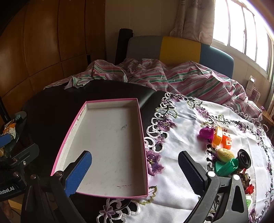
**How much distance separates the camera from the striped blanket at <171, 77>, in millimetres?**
665 mm

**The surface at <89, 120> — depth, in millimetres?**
316 mm

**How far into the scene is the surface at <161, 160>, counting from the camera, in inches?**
8.5 in

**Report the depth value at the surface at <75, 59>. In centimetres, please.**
92.3 cm

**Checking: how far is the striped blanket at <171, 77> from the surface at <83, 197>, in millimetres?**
774 mm

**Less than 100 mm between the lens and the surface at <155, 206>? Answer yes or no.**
No

